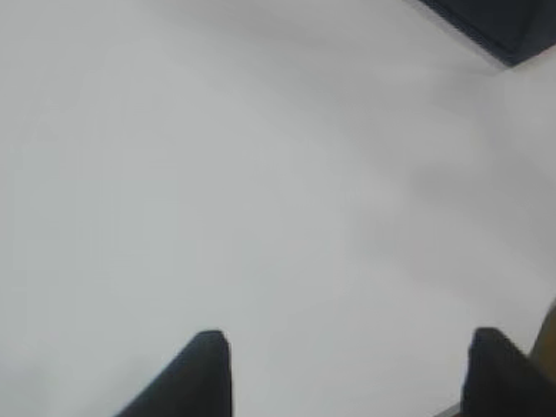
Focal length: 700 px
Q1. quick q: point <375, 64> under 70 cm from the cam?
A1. yes

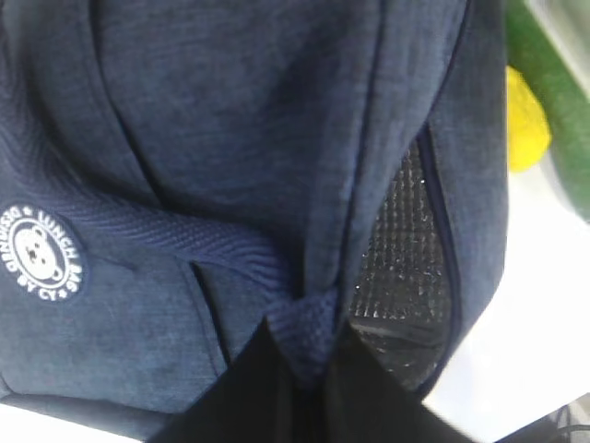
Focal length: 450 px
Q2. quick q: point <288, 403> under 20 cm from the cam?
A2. yes

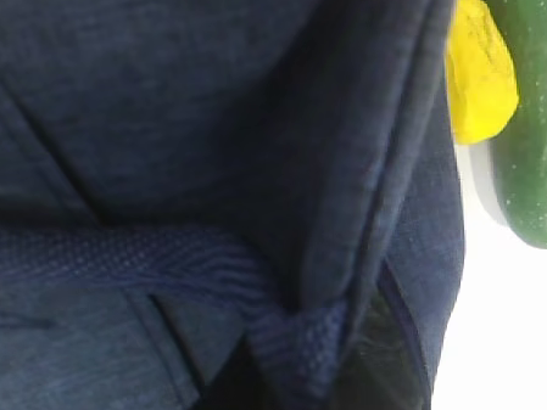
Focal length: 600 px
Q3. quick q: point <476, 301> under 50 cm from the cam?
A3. yes

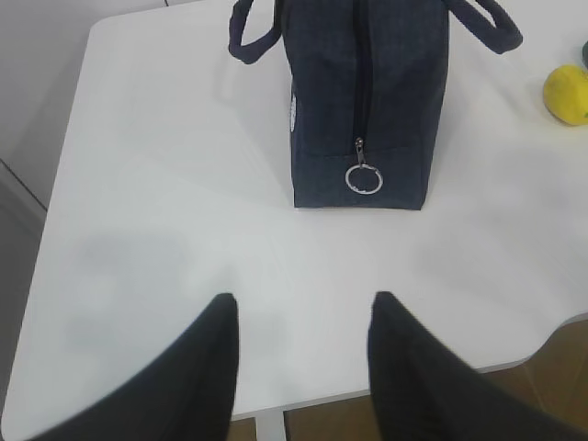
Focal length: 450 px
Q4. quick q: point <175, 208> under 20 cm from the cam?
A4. no

